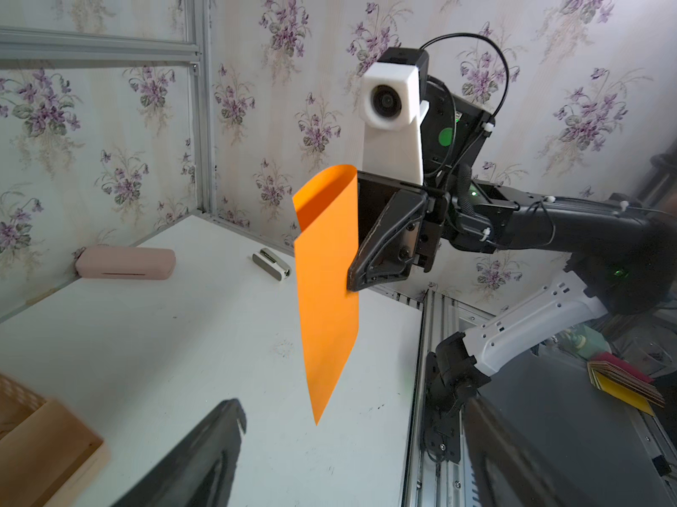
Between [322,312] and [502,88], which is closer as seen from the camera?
[322,312]

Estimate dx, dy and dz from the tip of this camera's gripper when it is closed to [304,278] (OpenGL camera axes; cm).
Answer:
(-2.0, 4.0, -2.3)

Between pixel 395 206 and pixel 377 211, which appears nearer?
pixel 395 206

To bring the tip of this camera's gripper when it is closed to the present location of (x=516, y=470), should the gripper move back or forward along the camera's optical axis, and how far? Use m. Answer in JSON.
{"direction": "back", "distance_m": 0.031}

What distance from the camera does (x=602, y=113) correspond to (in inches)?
20.42

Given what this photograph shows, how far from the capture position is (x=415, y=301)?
31.70 inches

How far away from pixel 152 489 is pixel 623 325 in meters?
1.05

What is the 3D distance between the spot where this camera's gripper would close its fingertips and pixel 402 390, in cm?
53.0

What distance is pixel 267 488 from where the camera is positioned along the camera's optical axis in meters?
0.41

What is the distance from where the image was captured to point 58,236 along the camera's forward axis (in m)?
0.58

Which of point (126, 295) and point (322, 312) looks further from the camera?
point (126, 295)

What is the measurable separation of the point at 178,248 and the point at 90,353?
0.946ft

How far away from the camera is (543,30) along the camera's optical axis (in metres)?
0.50

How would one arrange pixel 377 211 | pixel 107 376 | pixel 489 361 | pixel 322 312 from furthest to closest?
pixel 107 376 → pixel 489 361 → pixel 377 211 → pixel 322 312

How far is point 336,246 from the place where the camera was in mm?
140

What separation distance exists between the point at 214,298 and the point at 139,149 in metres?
0.37

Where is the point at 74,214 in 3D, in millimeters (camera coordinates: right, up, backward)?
(-523, 73, -599)

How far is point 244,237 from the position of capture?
0.82 meters

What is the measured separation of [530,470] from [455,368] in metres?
0.48

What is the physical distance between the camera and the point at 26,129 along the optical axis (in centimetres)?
49.1

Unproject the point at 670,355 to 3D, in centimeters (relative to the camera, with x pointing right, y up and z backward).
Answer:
(140.1, -40.5, -111.7)

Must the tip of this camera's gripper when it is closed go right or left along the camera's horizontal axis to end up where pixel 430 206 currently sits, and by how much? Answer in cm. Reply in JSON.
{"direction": "right", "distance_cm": 6.6}

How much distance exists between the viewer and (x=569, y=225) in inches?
11.35

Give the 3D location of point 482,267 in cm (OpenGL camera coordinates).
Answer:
(39.0, -3.4, -74.8)

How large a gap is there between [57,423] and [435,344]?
647mm

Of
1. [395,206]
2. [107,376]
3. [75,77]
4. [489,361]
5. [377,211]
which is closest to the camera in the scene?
[395,206]

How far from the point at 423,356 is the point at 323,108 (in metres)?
0.60
